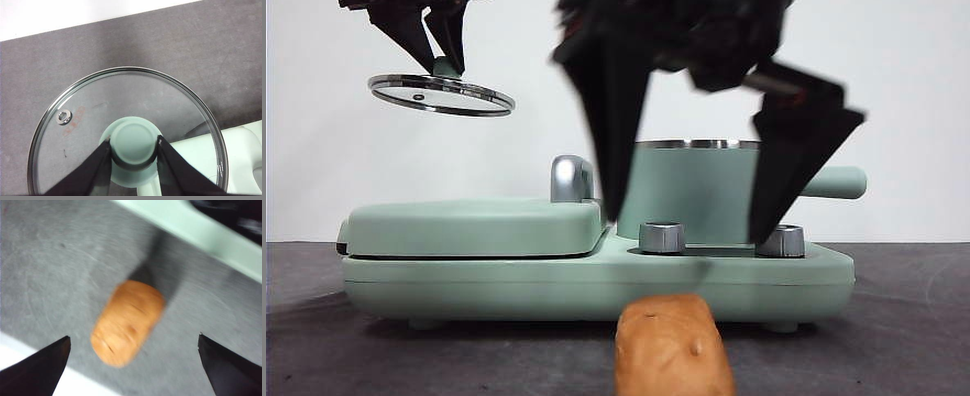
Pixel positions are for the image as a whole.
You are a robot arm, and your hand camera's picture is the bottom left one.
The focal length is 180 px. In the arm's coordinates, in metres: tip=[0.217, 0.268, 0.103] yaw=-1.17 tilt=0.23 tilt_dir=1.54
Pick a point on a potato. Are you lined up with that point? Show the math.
Potato: pixel (127, 321)
Spot straight below the gripper: (143, 323)
Gap right in the picture ≈ -0.013 m
Gap up in the picture ≈ 0.000 m
Picture right, in the arm's axes = (cos(yaw), sin(yaw)) = (cos(-1.17), sin(-1.17)) = (0.390, -0.921)
Picture up, in the arm's axes = (-sin(yaw), cos(yaw)) = (0.921, 0.390)
Move = gap right * picture right + gap up * picture up = -0.013 * (0.390, -0.921) + 0.000 * (0.921, 0.390) = (-0.005, 0.012) m
Target = tip + move = (0.217, 0.268) + (-0.005, 0.012) = (0.212, 0.280) m
Length of the move = sqrt((-0.005)^2 + 0.012^2) = 0.013 m
Lined up (within 0.02 m)? 0.013 < 0.02, so yes
